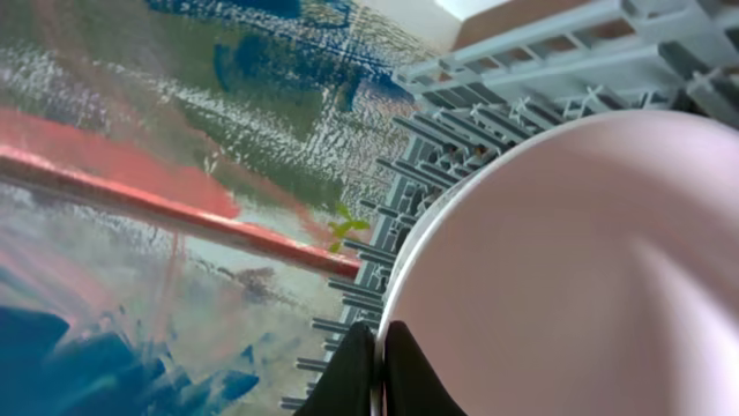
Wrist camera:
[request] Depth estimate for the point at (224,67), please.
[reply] The camera is 47.7 cm from the point at (224,67).
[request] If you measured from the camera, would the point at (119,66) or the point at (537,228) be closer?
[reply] The point at (537,228) is closer.
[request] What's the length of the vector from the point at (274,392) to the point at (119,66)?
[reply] roughly 50.9 cm
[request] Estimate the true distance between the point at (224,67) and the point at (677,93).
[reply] roughly 46.5 cm
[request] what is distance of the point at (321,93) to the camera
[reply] The depth is 52.7 cm.
